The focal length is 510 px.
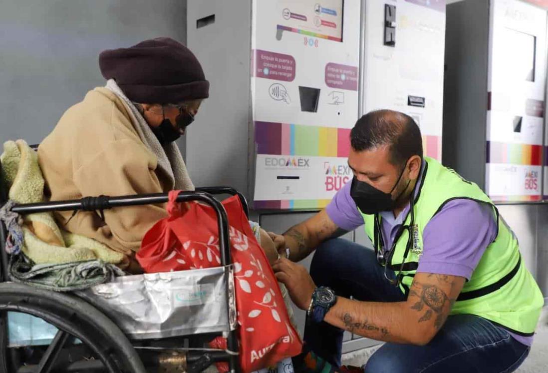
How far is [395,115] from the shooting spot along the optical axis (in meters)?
1.43

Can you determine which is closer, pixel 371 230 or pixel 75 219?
pixel 75 219

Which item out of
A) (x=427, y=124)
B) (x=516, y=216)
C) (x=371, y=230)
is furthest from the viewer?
(x=516, y=216)

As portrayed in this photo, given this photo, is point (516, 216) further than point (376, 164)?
Yes

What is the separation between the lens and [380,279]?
5.36 ft

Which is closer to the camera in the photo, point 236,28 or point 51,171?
point 51,171

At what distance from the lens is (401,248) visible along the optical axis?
60.1 inches

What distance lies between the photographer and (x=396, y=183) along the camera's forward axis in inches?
56.2

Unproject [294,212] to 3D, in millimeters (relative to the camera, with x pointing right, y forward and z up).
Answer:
(86, 2135, -108)

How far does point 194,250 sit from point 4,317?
1.34 ft

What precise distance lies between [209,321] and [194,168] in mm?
1290

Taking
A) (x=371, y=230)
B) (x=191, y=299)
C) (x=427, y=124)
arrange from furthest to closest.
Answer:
(x=427, y=124)
(x=371, y=230)
(x=191, y=299)

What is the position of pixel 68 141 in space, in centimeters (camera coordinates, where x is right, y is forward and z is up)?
(-46, 116, 10)

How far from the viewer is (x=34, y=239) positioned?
1.06m

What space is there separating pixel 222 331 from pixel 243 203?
2.04ft

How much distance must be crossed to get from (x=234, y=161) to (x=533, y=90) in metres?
2.06

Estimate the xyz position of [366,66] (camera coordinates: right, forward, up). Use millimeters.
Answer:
(414, 2314, 539)

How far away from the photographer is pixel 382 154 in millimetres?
1389

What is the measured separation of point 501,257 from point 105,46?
179cm

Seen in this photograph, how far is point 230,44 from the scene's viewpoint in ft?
6.76

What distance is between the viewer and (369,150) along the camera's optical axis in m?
1.40

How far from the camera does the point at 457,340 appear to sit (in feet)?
4.41

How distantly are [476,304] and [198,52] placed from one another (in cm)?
153
